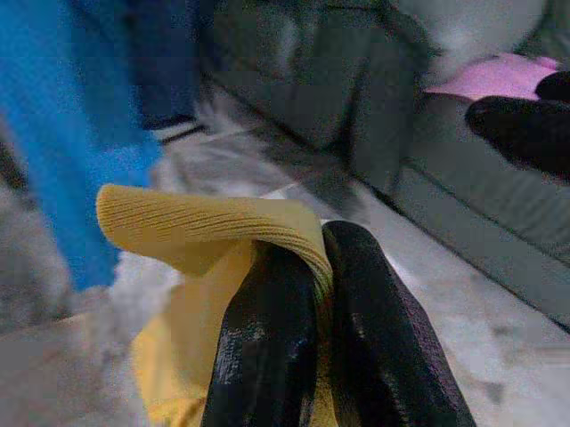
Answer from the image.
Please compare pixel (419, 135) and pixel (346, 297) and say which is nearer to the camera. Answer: Pixel (346, 297).
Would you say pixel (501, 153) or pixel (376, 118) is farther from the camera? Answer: Pixel (376, 118).
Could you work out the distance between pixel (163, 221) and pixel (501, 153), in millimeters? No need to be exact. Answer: 228 millimetres.
